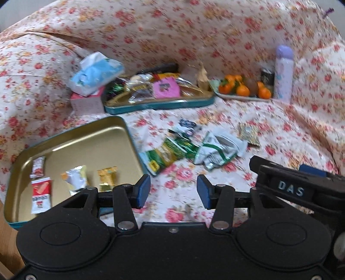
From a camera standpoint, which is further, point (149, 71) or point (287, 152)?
point (149, 71)

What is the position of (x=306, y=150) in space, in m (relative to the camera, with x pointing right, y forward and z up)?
(0.300, 0.274, -0.023)

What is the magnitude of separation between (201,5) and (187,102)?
0.288m

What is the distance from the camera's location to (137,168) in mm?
275

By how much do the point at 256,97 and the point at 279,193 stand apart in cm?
41.5

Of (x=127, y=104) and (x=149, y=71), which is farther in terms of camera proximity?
(x=149, y=71)

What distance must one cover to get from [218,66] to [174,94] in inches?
8.68

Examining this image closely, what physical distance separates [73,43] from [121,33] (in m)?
0.175

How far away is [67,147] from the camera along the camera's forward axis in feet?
1.022

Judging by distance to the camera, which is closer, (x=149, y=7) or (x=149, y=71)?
(x=149, y=7)

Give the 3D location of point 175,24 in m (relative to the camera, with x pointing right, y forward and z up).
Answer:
(0.003, 0.372, 0.329)

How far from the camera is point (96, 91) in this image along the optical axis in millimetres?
382

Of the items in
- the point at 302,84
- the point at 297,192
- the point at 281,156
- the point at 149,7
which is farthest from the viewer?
the point at 302,84

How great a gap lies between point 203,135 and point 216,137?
0.119 ft

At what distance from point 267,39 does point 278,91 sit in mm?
171

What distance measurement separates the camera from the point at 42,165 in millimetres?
262

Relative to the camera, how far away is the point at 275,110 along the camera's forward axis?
0.381 metres

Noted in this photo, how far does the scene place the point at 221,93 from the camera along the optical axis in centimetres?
43.9

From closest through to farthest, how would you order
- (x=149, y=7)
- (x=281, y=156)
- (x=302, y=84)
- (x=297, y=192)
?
1. (x=297, y=192)
2. (x=281, y=156)
3. (x=149, y=7)
4. (x=302, y=84)

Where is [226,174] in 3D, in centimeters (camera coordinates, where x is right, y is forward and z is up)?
(8.7, 25.6, -5.8)

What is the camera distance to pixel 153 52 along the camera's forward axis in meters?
0.454

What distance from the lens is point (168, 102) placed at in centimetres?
38.7

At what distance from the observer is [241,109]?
39.4 centimetres
